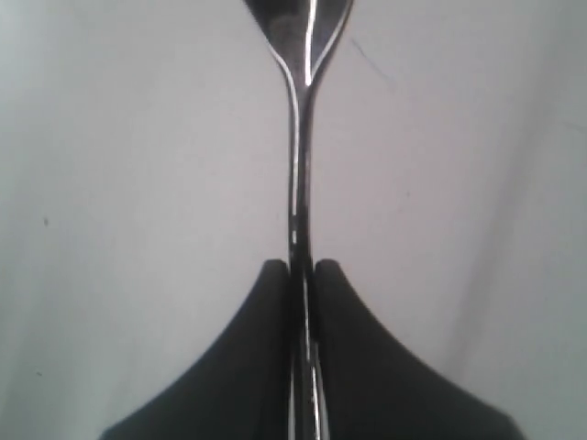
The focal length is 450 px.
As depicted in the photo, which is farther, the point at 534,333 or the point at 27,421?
the point at 27,421

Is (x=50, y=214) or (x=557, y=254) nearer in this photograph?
(x=557, y=254)

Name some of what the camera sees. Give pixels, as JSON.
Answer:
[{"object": "steel utensil", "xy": [297, 183]}]

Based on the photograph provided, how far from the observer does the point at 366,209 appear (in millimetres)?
233

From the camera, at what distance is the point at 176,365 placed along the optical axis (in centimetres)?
25.2

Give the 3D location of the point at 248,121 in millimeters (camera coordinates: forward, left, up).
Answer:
(252, 25, 43)

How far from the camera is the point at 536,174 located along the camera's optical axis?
21.5cm

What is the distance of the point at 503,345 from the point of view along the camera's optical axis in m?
0.214

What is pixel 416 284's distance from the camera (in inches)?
8.85

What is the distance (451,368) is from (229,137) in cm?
16.5

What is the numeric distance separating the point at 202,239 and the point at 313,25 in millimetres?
168

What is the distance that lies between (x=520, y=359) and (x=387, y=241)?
0.080 metres

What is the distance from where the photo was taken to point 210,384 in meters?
0.075

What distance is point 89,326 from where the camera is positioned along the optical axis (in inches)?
10.45

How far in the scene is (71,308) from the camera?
269mm

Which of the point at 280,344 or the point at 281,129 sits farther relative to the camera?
the point at 281,129

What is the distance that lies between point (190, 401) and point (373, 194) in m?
0.176

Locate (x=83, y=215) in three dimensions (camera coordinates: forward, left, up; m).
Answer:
(0.272, 0.125, -0.010)
